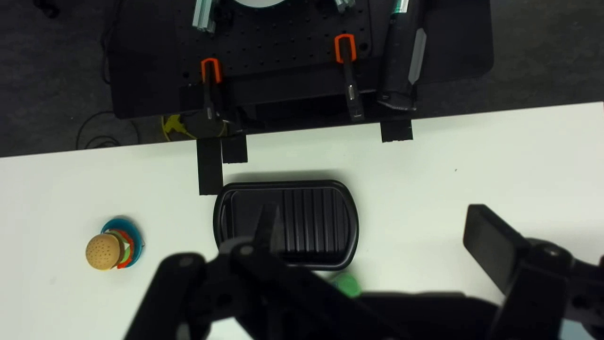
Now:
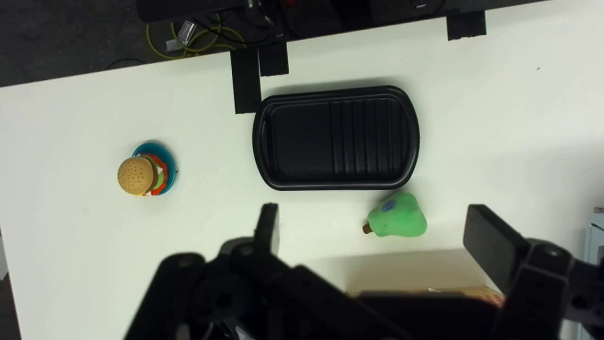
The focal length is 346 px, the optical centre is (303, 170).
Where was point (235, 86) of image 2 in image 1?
[199, 171]
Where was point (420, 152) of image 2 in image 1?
[359, 237]
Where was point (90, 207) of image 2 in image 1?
[57, 276]
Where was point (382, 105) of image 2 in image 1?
[327, 195]
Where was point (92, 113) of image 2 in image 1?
[66, 188]
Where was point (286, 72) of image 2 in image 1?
[245, 160]
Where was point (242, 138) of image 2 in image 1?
[204, 217]
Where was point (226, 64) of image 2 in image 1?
[193, 151]
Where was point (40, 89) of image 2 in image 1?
[18, 164]
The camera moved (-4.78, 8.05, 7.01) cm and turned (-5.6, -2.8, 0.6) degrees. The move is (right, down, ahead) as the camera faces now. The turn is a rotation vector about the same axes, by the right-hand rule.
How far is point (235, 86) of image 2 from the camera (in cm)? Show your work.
Same point in image 1: (199, 171)
Lens distortion: small
With the camera's turn undone = (199, 171) rotated by (5.6, 2.8, -0.6) degrees = (217, 138)
Parallax in y = 138 − 86 = 52 px
Pixels from centre = 138 − 170 = -32 px
Depth = (focal length × move down − pixels from centre × move ahead) / parallax = (346 × 8.05 − (-32) × 7.01) / 52 = (2785.3 − (-224.32)) / 52 = 3009.62 / 52 = 57.9 cm
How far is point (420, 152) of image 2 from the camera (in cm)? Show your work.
Same point in image 1: (359, 237)
Lens distortion: small
With the camera's turn undone = (359, 237) rotated by (5.6, 2.8, -0.6) degrees = (376, 202)
Parallax in y = 202 − 152 = 50 px
Pixels from centre = 202 − 170 = 32 px
Depth = (focal length × move down − pixels from centre × move ahead) / parallax = (346 × 8.05 − 32 × 7.01) / 50 = (2785.3 − 224.32) / 50 = 2560.98 / 50 = 51.2 cm
